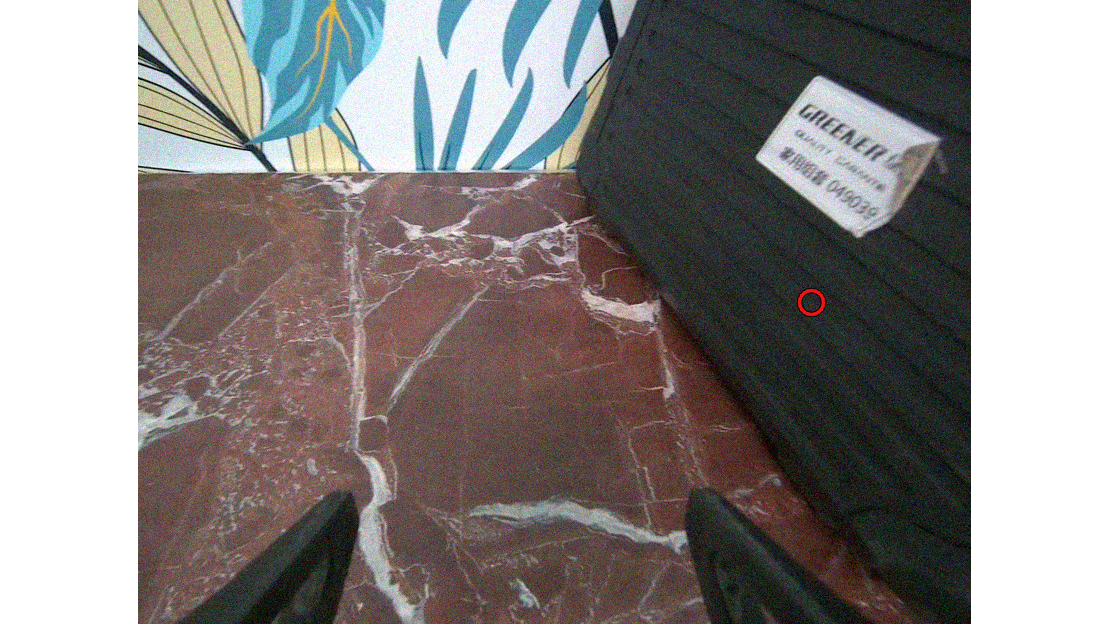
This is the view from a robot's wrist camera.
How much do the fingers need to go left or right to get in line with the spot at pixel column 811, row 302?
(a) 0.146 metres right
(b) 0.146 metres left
a
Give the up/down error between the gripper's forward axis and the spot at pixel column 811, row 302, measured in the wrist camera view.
0.011 metres up
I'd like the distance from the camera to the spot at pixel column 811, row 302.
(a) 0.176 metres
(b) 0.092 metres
a
